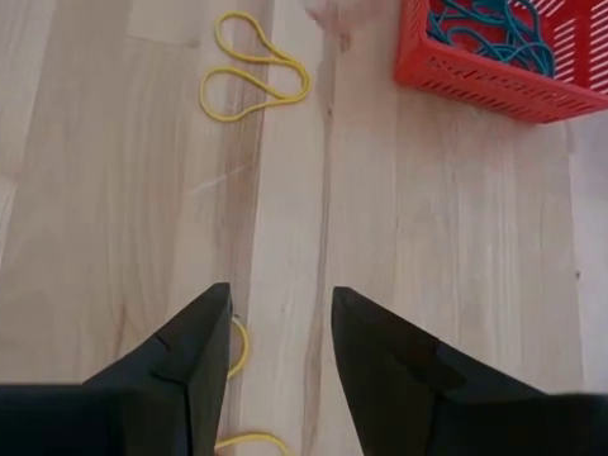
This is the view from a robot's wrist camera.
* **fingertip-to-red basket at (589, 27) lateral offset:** 23 cm right.
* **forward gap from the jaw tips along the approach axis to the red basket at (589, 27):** 23 cm.
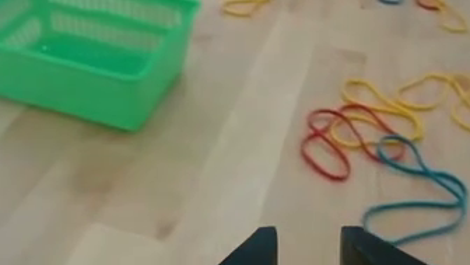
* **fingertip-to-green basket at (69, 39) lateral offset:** 18 cm left.
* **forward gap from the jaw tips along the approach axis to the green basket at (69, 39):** 30 cm.
